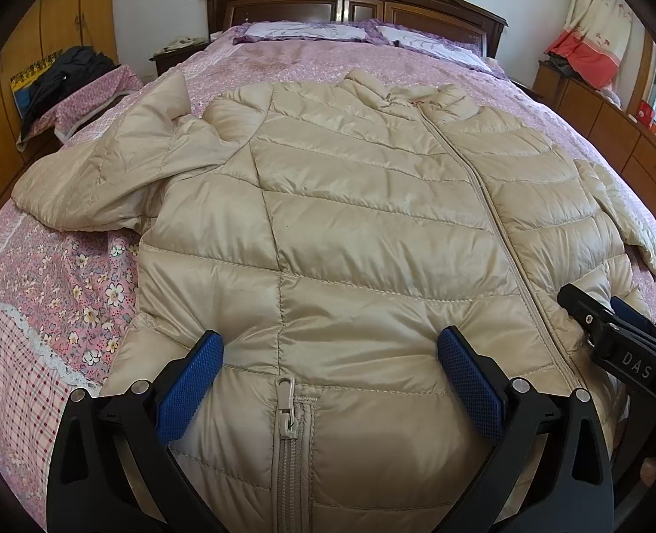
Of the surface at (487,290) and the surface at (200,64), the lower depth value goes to the surface at (487,290).
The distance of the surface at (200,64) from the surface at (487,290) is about 89.4 centimetres.
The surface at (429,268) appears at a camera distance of 10.6 centimetres.
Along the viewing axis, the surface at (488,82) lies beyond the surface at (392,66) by 23.7 centimetres.
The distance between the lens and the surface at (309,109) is 18.0 centimetres.
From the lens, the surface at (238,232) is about 10.3 centimetres away.
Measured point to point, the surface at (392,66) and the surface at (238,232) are 62.9 centimetres apart.
